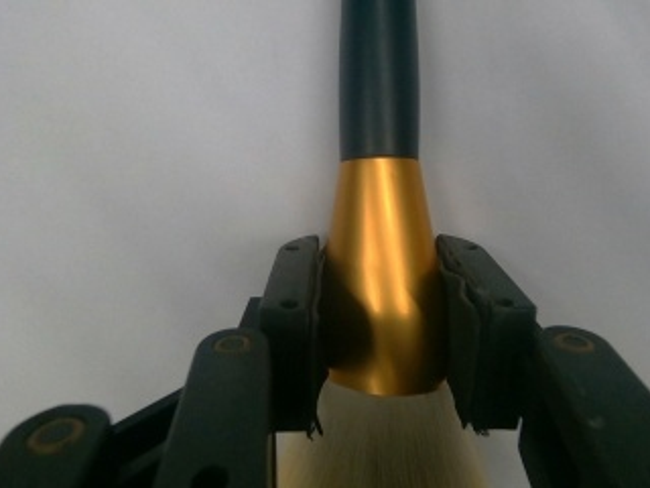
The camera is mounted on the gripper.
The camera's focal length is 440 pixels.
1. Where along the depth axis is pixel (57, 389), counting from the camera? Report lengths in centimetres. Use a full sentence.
In this image, the depth of pixel (57, 389) is roughly 11.4 centimetres.
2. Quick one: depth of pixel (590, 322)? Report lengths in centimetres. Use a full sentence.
Pixel (590, 322) appears at a camera distance of 10.4 centimetres.
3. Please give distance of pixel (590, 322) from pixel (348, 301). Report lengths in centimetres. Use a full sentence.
The distance separating pixel (590, 322) and pixel (348, 301) is roughly 6.6 centimetres.
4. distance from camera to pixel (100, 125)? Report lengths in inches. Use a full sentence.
The estimated depth of pixel (100, 125) from the camera is 4.1 inches.
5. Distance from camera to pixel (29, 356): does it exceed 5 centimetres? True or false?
True.
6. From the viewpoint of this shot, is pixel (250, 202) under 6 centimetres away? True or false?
False.
